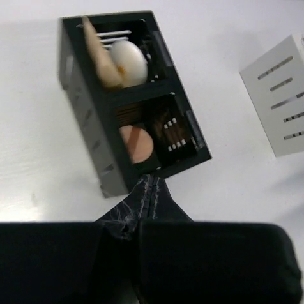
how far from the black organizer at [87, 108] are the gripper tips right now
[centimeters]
15.9
